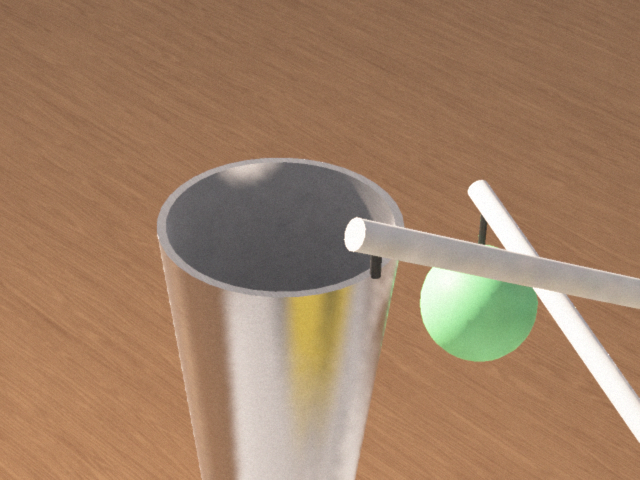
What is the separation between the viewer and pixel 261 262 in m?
0.594

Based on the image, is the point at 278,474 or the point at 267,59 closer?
the point at 278,474

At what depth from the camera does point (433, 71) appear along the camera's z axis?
3.063 m

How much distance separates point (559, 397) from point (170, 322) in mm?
587

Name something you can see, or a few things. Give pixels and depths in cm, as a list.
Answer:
- cup (269, 347): 52.4 cm

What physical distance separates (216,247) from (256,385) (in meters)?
0.066

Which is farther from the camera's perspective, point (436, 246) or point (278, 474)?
point (278, 474)

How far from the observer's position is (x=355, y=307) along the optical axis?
0.524 m

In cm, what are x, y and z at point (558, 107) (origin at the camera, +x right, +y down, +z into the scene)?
(44.0, -24.5, 296.1)

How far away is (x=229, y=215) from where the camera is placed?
22.82 inches

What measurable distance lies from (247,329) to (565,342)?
6.276 feet

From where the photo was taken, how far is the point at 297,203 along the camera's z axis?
58.3 centimetres

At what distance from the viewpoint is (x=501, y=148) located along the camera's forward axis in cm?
283.8

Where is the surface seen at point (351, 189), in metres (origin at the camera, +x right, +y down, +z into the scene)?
(0.011, -0.018, 0.571)

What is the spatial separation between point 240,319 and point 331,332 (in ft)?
0.100

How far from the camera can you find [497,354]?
2.518 feet

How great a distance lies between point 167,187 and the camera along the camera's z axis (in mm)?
2711

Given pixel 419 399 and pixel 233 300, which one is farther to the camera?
pixel 419 399
